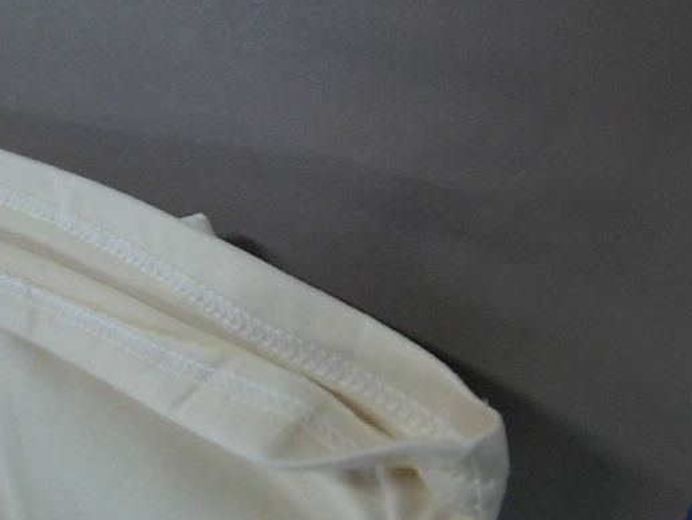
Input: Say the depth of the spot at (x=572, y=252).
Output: Roughly 0.177 m.
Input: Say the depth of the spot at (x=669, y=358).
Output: Roughly 0.172 m.
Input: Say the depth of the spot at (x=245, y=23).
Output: Roughly 0.200 m.
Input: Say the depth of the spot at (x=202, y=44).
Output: Roughly 0.204 m.
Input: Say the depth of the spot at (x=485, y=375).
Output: Roughly 0.186 m.
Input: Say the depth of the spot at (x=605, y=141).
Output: Roughly 0.172 m.
